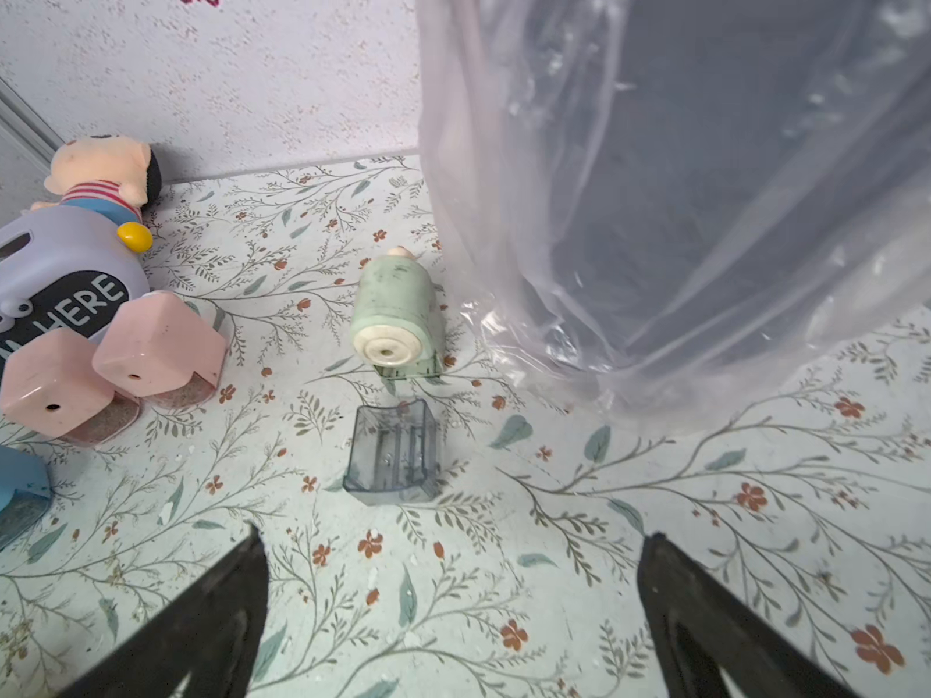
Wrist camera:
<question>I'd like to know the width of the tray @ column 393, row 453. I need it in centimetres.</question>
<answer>7.5 cm.</answer>
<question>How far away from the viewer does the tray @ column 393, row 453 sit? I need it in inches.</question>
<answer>11.9 in.</answer>
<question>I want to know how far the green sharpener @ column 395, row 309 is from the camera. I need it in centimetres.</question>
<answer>26.0 cm.</answer>
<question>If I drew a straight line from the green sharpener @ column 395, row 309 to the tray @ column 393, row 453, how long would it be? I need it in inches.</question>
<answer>4.3 in.</answer>
